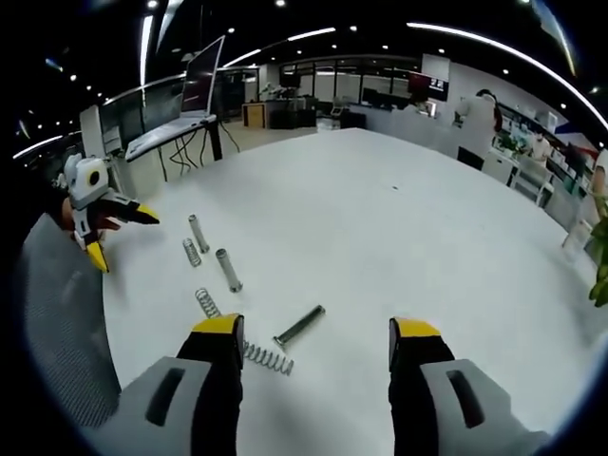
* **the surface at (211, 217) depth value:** 326 mm
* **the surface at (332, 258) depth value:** 256 mm
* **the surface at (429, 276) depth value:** 228 mm
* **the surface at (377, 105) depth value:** 3964 mm
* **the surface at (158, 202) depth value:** 373 mm
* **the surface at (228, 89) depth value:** 4376 mm
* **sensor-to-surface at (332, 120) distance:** 4647 mm
